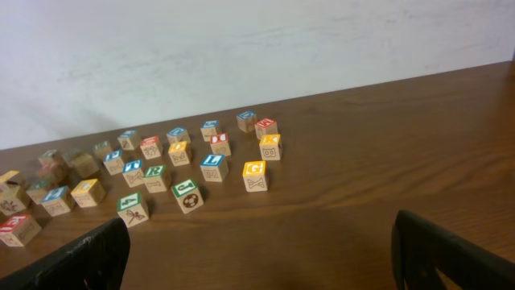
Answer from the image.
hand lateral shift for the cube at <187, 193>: left 90 millimeters
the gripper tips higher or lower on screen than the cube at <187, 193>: lower
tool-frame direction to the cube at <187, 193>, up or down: down
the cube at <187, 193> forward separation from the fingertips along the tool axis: 211 millimeters
